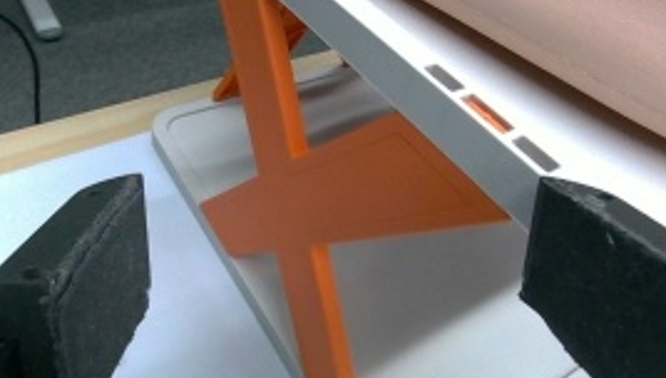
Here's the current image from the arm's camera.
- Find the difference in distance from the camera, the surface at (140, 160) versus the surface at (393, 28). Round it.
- 19 centimetres
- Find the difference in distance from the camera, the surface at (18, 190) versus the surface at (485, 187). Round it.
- 17 centimetres
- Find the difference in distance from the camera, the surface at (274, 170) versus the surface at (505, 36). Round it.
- 7 centimetres
